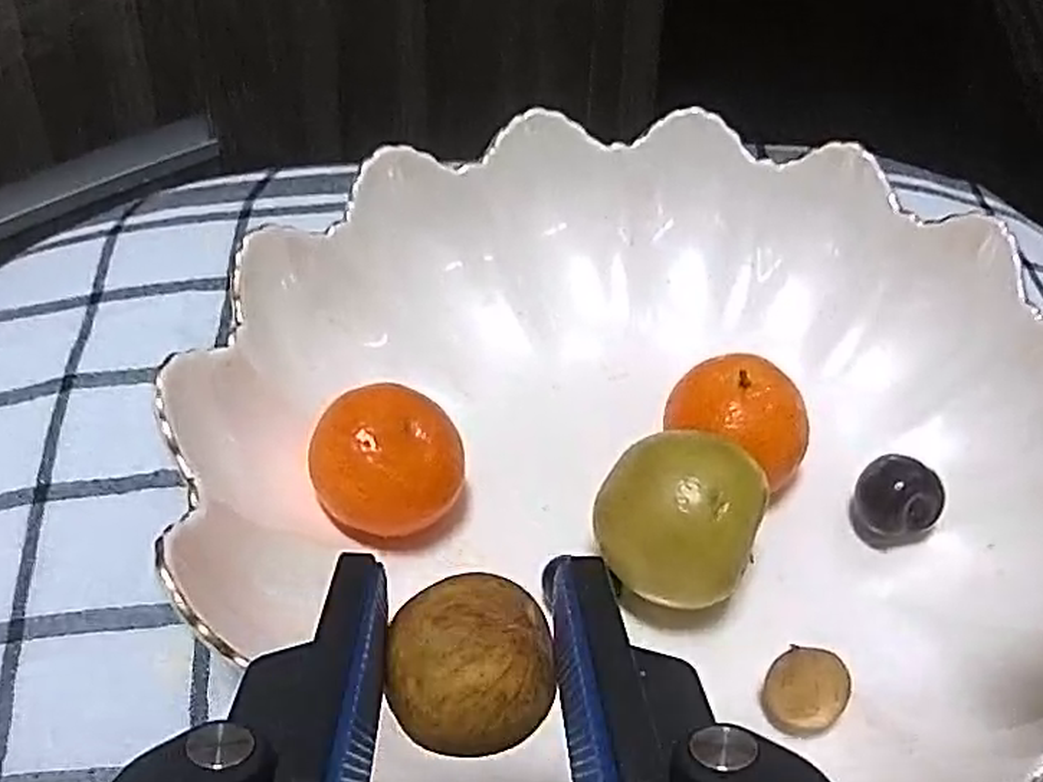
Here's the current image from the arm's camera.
Looking at the blue-and-white checked cloth and the green fruit at pixel (678, 518), the camera sits closer to the green fruit.
In this photo, of the white scalloped bowl and the round brown fruit at pixel (474, 666), the more distant one is the white scalloped bowl.
The distance of the white scalloped bowl at pixel (682, 150) from the black built-in appliance at pixel (983, 26) is about thirteen inches.
From the camera's viewpoint, the closer of the small brown fruit at pixel (806, 690) and the dark grape is the small brown fruit.
